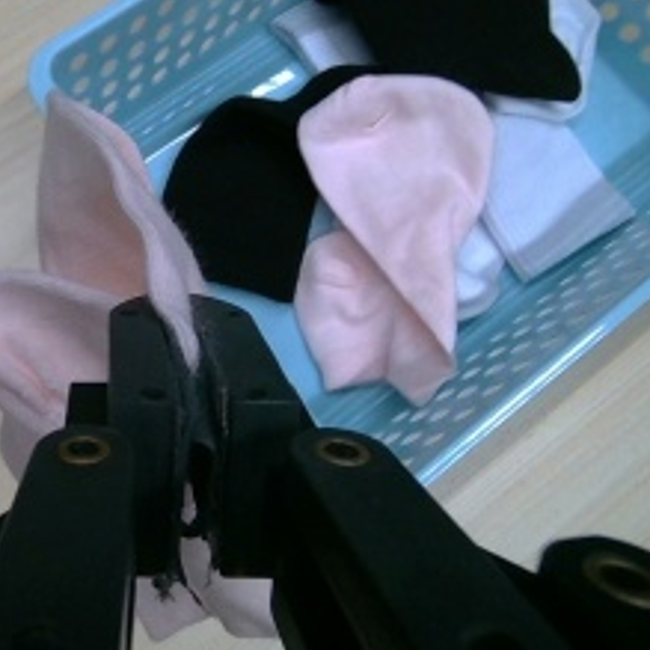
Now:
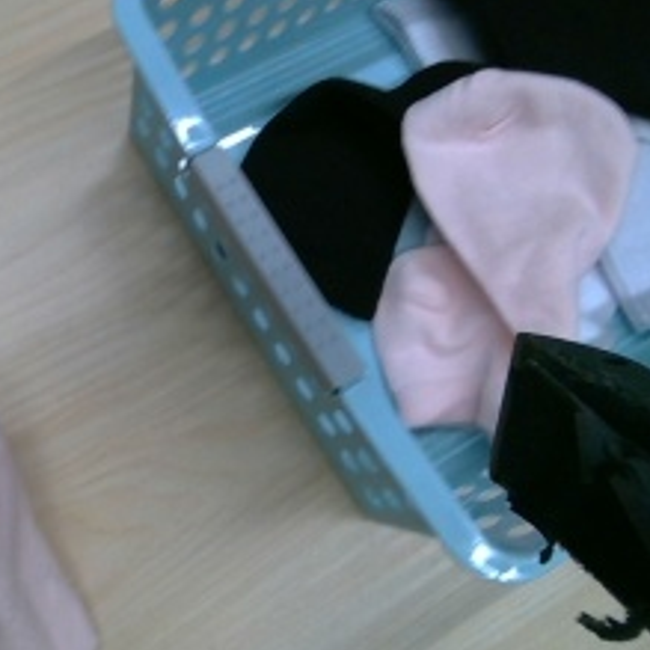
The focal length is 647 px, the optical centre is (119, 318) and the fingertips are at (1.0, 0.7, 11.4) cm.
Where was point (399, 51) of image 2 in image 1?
[297, 60]
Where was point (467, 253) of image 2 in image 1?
[361, 236]
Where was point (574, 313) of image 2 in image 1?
[454, 277]
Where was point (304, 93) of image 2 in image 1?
[213, 112]
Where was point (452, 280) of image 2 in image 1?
[356, 259]
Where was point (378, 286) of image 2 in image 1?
[295, 272]
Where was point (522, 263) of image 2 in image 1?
[407, 240]
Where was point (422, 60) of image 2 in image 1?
[317, 67]
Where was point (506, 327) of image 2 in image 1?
[400, 296]
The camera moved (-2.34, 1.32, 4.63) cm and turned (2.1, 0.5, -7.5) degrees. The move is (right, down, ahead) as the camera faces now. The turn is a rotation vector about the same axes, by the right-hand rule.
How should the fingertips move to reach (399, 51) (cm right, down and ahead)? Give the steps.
Match in image 1: (297, 60)
Lens distortion: small
Corrected for the turn = (297, 60) rotated by (-2.1, -0.5, 7.5) degrees = (319, 112)
Disparity in x = 319 - 399 = -80 px
Pixels from centre = 319 - 119 = 200 px
Depth = (focal length * move right - pixels from centre * move ahead) / disparity = (647 * (-2.34) - 200 * 4.63) / (-80) = (-1513.98 - 926) / (-80) = -2439.98 / (-80) = 30.5 cm
Right of the camera ≈ 13.3 cm
Down from the camera ≈ -12.7 cm
From the fingertips = (right, down, depth) - fingertips = (13.3, -12.7, 30.5) - (1.0, 0.7, 11.4) = (12.3, -13.4, 19.1) cm
Between the fingers? no
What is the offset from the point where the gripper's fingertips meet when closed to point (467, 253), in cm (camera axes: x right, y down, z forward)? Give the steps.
Match in image 1: (361, 236)
Lens distortion: small
Corrected for the turn = (361, 236) rotated by (-2.1, -0.5, 7.5) degrees = (361, 292)
Disparity in x = 361 - 467 = -106 px
Pixels from centre = 361 - 119 = 242 px
Depth = (focal length * move right - pixels from centre * move ahead) / disparity = (647 * (-2.34) - 242 * 4.63) / (-106) = (-1513.98 - 1120.46) / (-106) = -2634.44 / (-106) = 24.9 cm
Right of the camera ≈ 13.6 cm
Down from the camera ≈ -2.5 cm
From the fingertips = (right, down, depth) - fingertips = (13.6, -2.5, 24.9) - (1.0, 0.7, 11.4) = (12.6, -3.2, 13.5) cm
Between the fingers? no
